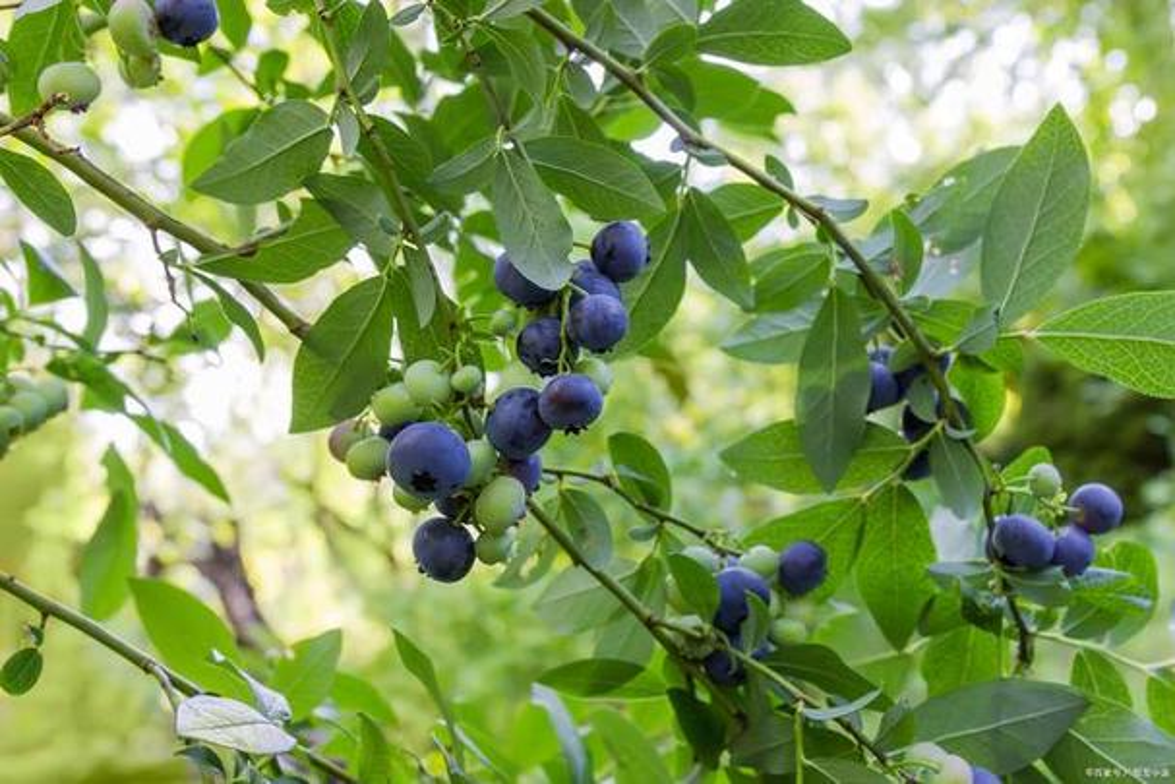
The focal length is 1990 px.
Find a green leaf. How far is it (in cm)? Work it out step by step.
Position in the image: (1036, 217)
Opposite edges: (1003, 322), (1063, 109)
Size in the image = sqrt((1063 - 1003)^2 + (322 - 109)^2) = 221 px
Real size ≈ 4.9 cm
Depth = focal length * real size / size in the image = 1990 * 4.9 / 221 = 44.1 cm
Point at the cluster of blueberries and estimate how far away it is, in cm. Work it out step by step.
Position in the image: (515, 421)
Opposite edges: (415, 556), (643, 235)
Size in the image = sqrt((643 - 415)^2 + (556 - 235)^2) = 394 px
Real size ≈ 7.4 cm
Depth = focal length * real size / size in the image = 1990 * 7.4 / 394 = 37.4 cm
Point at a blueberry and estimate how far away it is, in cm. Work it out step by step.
Position in the image: (428, 459)
Opposite edges: (390, 450), (469, 471)
Size in the image = sqrt((469 - 390)^2 + (471 - 450)^2) = 82 px
Real size ≈ 1.5 cm
Depth = focal length * real size / size in the image = 1990 * 1.5 / 82 = 36.4 cm
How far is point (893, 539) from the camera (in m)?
0.47
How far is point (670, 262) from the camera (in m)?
0.43
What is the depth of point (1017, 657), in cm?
46.3
